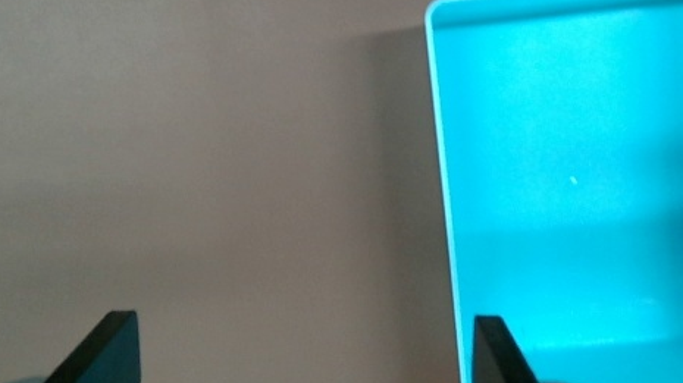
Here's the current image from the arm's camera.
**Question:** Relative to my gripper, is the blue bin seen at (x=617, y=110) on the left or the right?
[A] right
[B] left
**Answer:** [A]

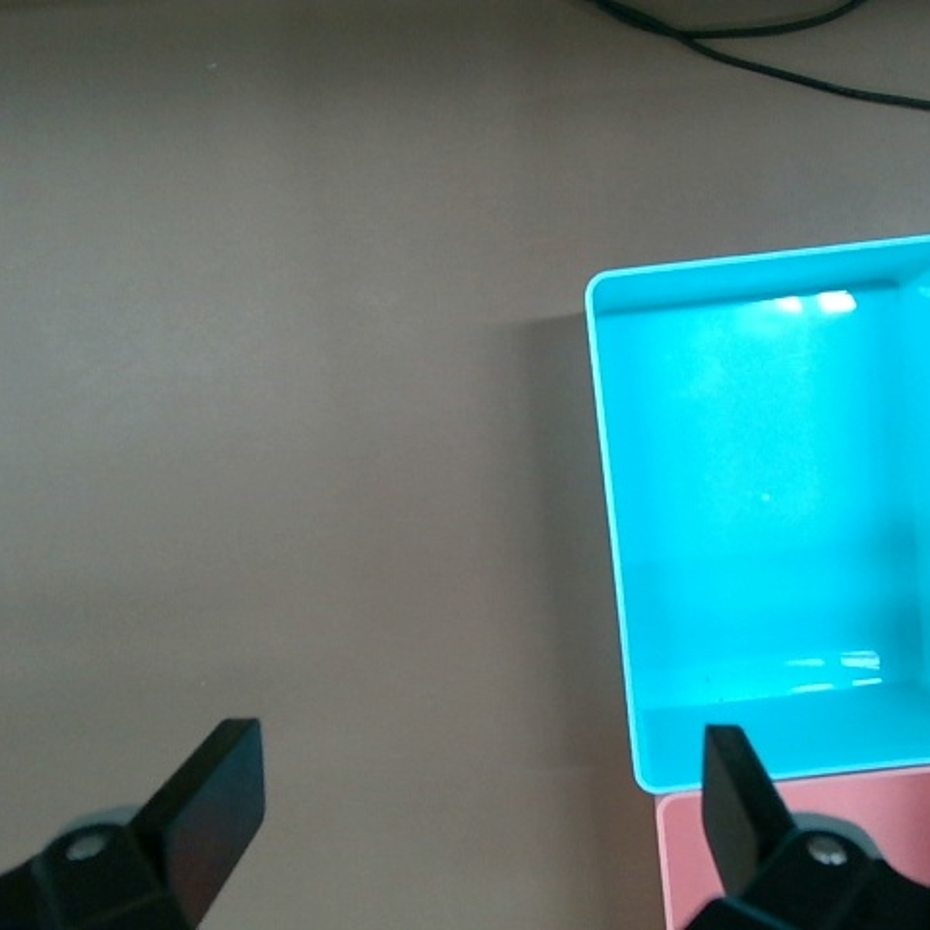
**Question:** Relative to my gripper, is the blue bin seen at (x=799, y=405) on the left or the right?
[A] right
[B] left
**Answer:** [A]

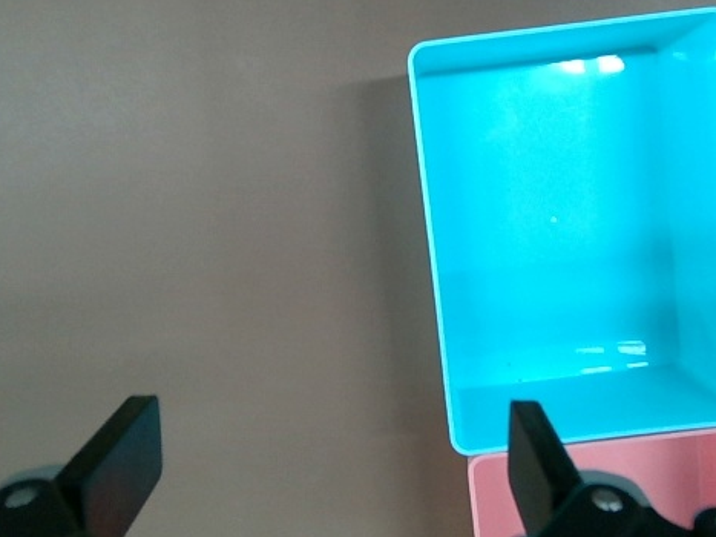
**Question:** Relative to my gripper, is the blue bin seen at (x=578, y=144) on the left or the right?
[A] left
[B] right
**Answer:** [B]

